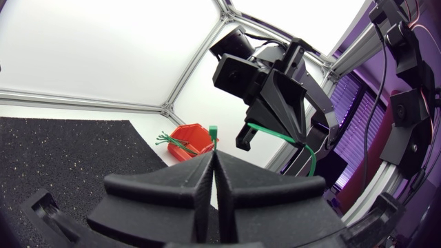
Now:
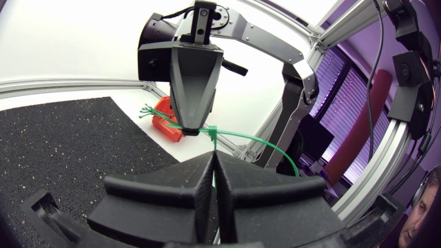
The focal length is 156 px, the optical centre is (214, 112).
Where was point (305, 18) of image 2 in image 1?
[318, 48]
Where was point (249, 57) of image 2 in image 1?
hidden
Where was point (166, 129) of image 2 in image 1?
[180, 156]
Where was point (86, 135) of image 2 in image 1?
[104, 155]
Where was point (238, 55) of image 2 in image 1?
hidden
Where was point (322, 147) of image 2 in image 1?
[335, 175]
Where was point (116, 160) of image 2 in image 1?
hidden
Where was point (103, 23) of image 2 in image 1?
[124, 50]
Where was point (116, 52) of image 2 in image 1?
[137, 78]
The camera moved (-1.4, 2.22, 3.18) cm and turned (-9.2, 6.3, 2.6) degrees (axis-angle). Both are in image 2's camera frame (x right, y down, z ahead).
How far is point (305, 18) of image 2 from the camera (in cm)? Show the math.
Same point in image 1: (318, 48)
Lens distortion: too large to triangulate
Depth by eye: about 56.7 cm
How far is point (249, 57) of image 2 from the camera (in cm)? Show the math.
Same point in image 1: hidden, so can't triangulate
Depth by eye: about 76.2 cm
